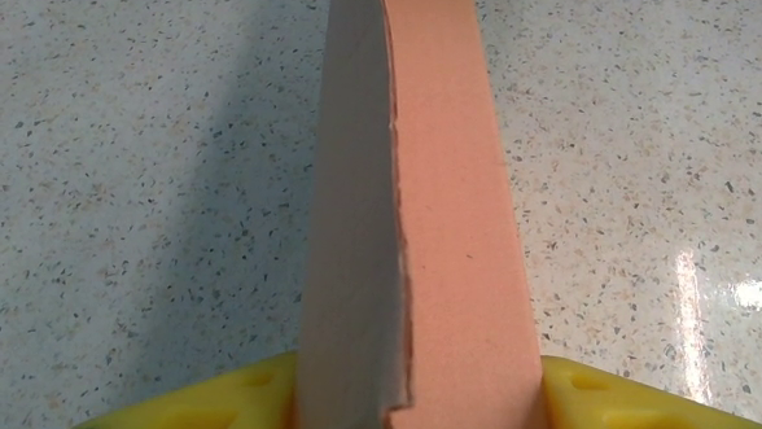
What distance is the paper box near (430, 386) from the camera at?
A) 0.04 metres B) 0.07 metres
B) 0.07 metres
